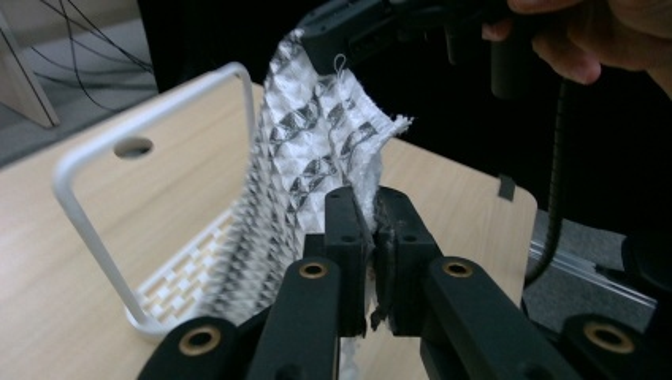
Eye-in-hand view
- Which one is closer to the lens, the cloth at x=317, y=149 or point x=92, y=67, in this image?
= cloth at x=317, y=149
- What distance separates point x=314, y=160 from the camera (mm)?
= 156
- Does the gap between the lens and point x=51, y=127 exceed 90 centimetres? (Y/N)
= Y
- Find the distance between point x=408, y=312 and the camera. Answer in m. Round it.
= 0.08
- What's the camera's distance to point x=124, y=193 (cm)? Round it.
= 41
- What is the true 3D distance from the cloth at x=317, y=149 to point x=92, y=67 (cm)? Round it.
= 217
